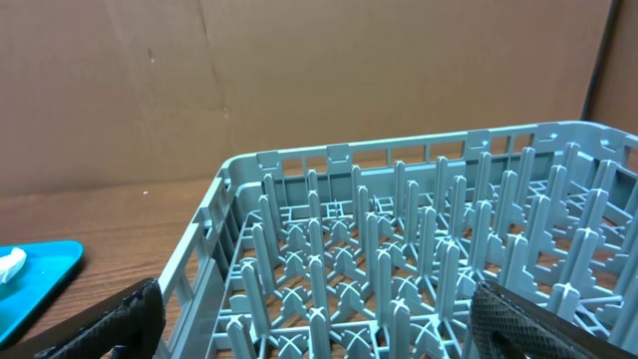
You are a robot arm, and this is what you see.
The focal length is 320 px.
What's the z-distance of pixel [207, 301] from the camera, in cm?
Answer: Estimated at 28.5 centimeters.
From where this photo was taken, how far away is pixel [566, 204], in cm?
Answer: Maybe 40.4 centimeters.
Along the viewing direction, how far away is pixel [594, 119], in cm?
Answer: About 60.6 centimeters.
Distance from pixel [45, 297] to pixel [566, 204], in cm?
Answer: 63.0 centimeters
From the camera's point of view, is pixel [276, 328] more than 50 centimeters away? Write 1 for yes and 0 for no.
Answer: 0
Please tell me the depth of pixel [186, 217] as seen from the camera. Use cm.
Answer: Maybe 50.6 centimeters.
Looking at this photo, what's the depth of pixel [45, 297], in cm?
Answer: About 36.0 centimeters from the camera.
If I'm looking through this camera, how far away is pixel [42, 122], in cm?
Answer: It's roughly 58.4 centimeters from the lens.
